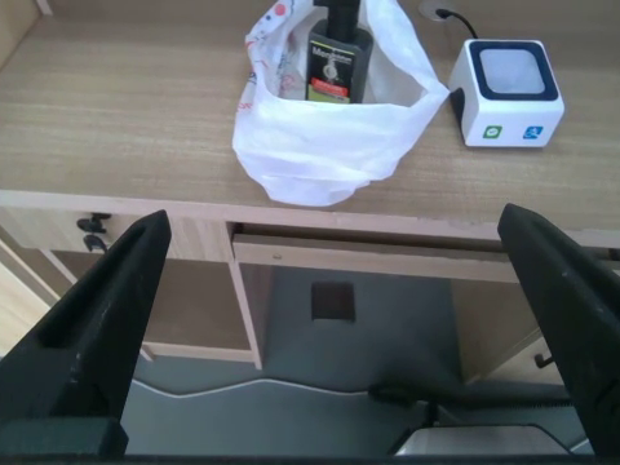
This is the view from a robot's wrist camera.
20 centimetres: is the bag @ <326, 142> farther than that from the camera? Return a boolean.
true

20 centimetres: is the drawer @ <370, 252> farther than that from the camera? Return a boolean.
true

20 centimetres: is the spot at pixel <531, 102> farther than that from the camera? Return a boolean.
true

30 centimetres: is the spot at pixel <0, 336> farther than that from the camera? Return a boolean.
true

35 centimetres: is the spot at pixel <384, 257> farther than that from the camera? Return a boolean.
true

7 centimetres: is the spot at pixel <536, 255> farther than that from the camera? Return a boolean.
true

